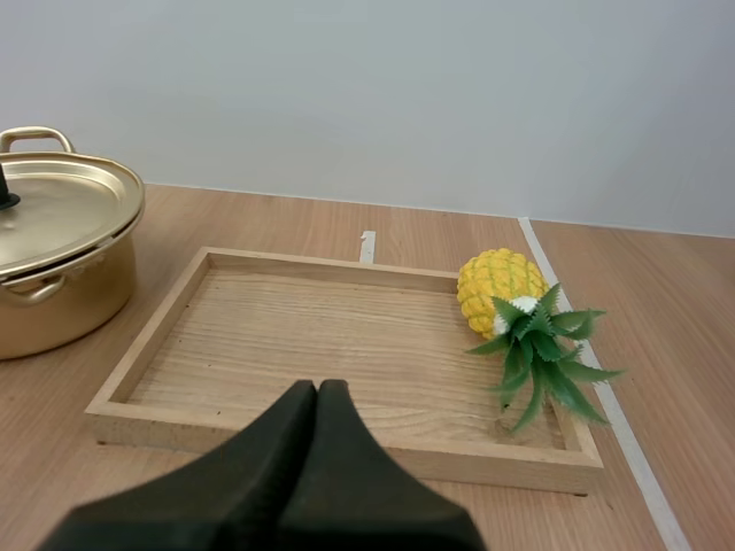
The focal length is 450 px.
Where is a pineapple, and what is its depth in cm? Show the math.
Location: (495, 287)
Edge pixels: (485, 354), (592, 323)
Size in the image = sqrt((592 - 485)^2 + (354 - 323)^2) = 111 px
Physical size: about 6.2 cm
Depth = focal length * physical size / size in the image = 450 * 6.2 / 111 = 25.1 cm
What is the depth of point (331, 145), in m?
0.447
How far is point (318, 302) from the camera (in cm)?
32.9
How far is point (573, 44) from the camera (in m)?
0.382
